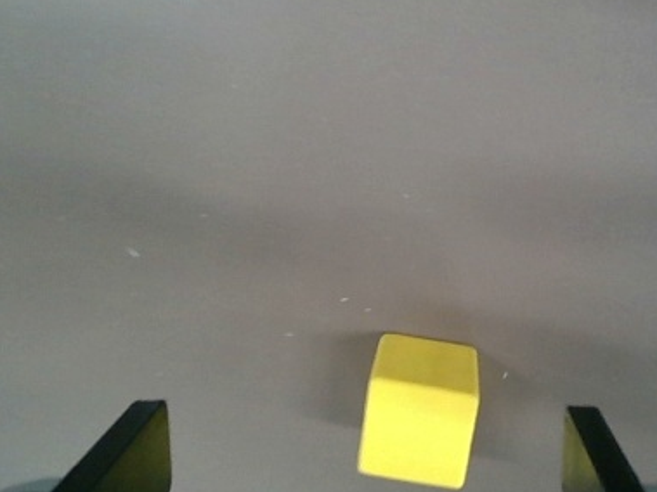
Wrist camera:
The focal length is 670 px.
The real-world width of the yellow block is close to 5cm.
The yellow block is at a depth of 30cm.
